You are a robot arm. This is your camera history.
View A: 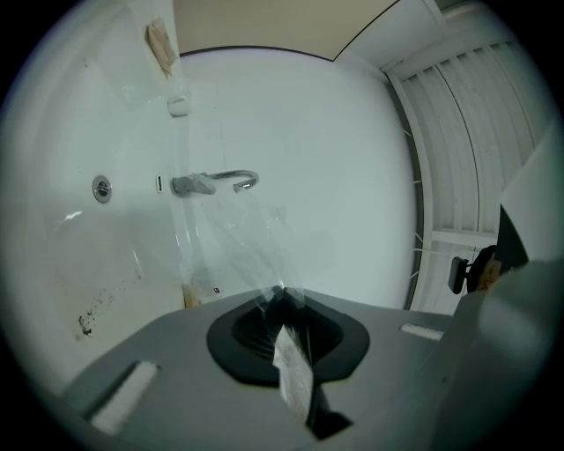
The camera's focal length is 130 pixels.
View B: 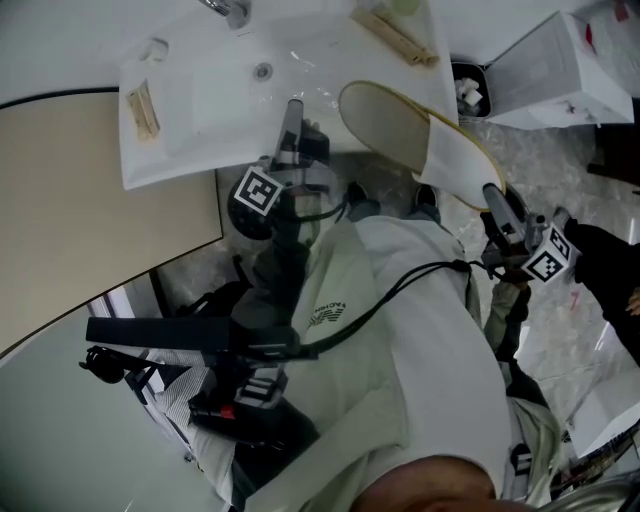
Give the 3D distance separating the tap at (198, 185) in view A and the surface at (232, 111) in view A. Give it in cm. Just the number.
36.3
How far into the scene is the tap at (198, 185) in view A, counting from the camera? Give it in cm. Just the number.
31.4
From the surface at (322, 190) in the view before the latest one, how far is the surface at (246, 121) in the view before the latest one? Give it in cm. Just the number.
44.1
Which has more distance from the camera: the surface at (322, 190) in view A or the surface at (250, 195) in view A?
surface at (322, 190) in view A
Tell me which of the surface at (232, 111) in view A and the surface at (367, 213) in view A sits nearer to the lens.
surface at (232, 111) in view A
